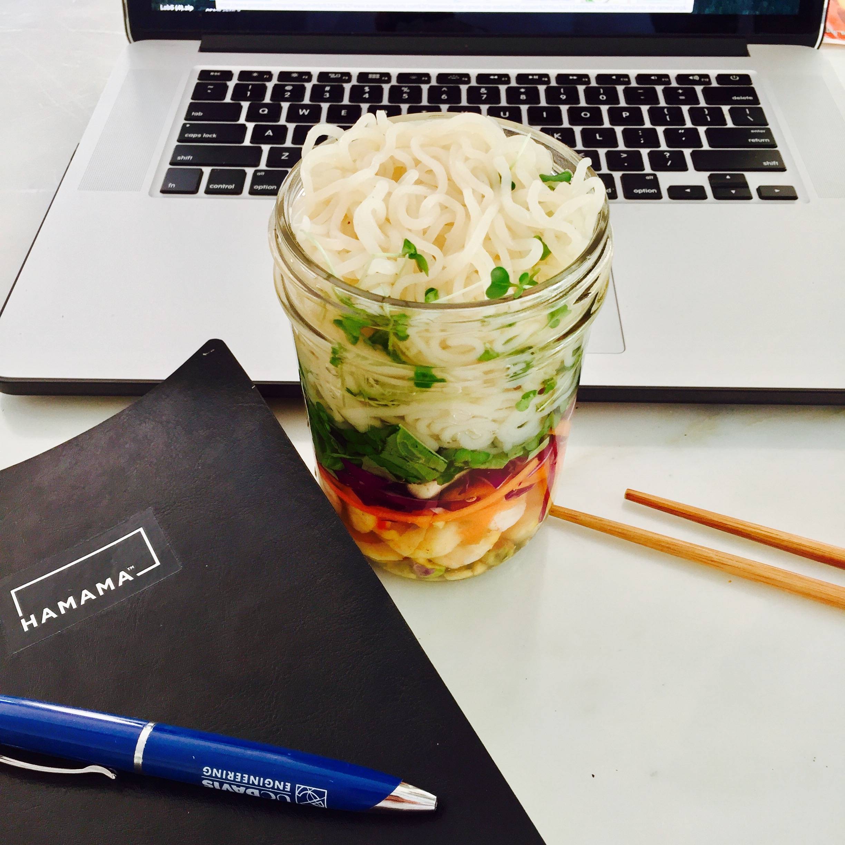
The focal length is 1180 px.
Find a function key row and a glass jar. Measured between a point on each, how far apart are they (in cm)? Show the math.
Function key row: pixel (450, 77), depth ≈ 57.1 cm
Glass jar: pixel (438, 399), depth ≈ 36.6 cm
Gap across the image ≈ 16.0 cm
Depth gap = 57.1 − 36.6 = 20.5 cm
Straight-line distance = √(gap across the image² + depth gap²) = √(16.0² + 20.5²) = 26.0 cm
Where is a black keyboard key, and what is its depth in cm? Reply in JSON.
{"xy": [738, 159], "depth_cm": 52.8}
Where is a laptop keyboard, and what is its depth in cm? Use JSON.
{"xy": [564, 108], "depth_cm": 55.5}
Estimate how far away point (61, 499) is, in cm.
41.1
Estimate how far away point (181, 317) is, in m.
0.473
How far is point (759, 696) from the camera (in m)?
0.398
